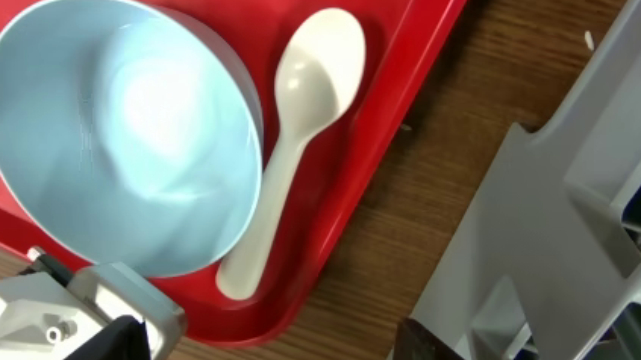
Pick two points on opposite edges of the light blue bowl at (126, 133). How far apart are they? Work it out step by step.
Physical span ~ 11.1 cm
Opposite edges: (88, 258), (153, 10)
Apparent span = sqrt((153 - 88)**2 + (258 - 10)**2) = 256 px
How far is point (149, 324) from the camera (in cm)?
16.4
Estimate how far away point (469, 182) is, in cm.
20.9
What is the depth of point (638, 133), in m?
0.131
